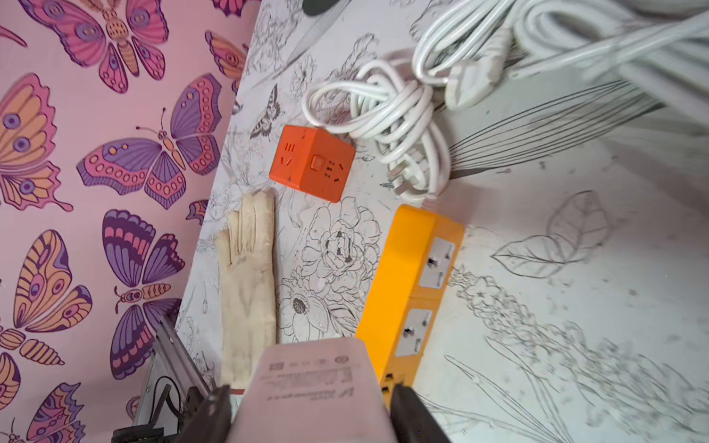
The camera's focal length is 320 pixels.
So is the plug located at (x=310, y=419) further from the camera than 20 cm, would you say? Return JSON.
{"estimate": false}
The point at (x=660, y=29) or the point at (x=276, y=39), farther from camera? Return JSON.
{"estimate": "point at (x=276, y=39)"}
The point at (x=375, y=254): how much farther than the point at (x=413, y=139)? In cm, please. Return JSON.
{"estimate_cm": 4.5}
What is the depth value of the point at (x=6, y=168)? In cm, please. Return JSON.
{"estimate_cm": 41.5}
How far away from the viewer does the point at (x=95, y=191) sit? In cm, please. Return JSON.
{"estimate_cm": 50.2}
